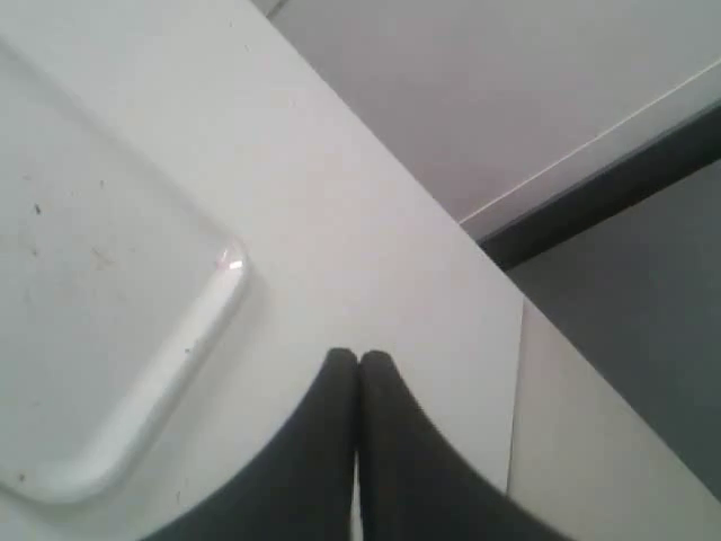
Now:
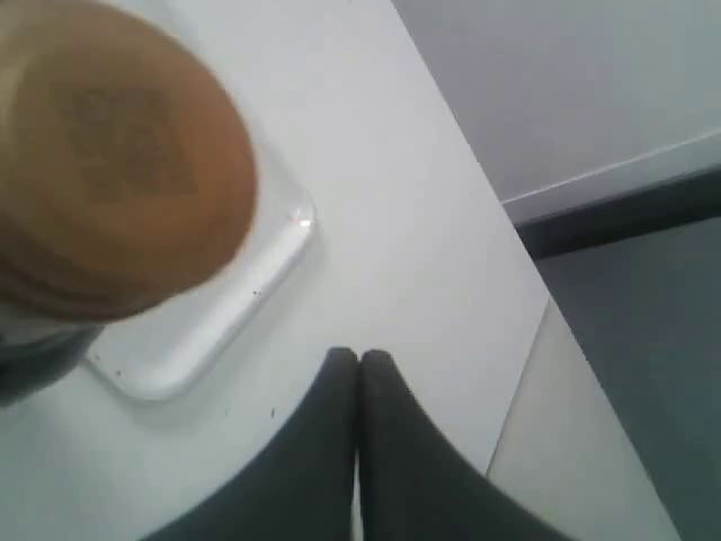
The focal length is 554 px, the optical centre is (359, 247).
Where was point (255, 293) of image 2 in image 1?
[188, 351]
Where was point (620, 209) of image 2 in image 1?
[571, 202]
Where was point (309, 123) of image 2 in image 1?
[220, 163]
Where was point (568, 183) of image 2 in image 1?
[515, 189]
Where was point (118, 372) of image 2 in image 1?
[21, 476]
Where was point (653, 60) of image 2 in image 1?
[561, 52]
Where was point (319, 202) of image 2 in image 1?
[248, 241]
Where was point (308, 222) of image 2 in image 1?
[239, 263]
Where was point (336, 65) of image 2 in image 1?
[240, 104]
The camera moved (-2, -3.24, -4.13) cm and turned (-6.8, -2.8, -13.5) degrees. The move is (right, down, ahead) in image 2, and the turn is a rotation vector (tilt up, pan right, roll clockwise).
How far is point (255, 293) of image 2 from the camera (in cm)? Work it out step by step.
Match in image 1: (188, 351)
Lens distortion: small
Without the rotation = (188, 351) rotated by (6.8, 2.8, 13.5) degrees = (207, 245)
Shift in x = 207 − 255 = -48 px
Pixels from centre = 207 − 359 = -152 px
Depth = (focal length × move right − pixels from centre × move ahead) ÷ shift = (554 × (-2) − (-152) × (-4.13)) ÷ (-48) = (-1108 − 627.76) ÷ (-48) = -1735.76 ÷ (-48) = 36.2 cm
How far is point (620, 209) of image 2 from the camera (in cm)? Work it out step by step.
Match in image 1: (571, 202)
Lens distortion: small
Without the rotation = (571, 202) rotated by (6.8, 2.8, 13.5) degrees = (618, 190)
Shift in y = 190 − 209 = -19 px
Pixels from centre = 190 − 247 = -57 px
Depth = (focal length × move down − pixels from centre × move ahead) ÷ shift = (554 × (-3.24) − (-57) × (-4.13)) ÷ (-19) = (-1794.96 − 235.41) ÷ (-19) = -2030.37 ÷ (-19) = 106.9 cm
